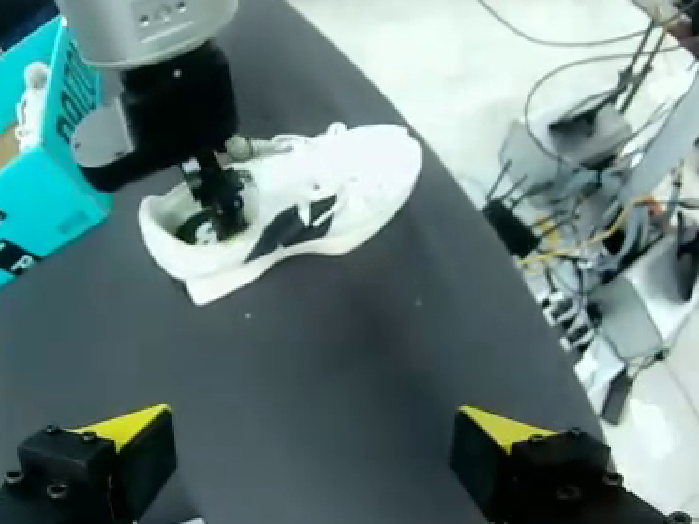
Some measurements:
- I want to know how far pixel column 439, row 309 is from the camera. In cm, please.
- It's 37.7 cm away.
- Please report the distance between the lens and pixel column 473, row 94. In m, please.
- Somewhere near 1.548 m.
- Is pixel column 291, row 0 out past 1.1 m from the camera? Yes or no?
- Yes.
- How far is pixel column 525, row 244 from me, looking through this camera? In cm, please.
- 109.6 cm or so.
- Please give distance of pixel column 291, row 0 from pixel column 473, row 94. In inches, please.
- Roughly 48.9 in.
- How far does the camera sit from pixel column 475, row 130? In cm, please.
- It's 145.5 cm away.
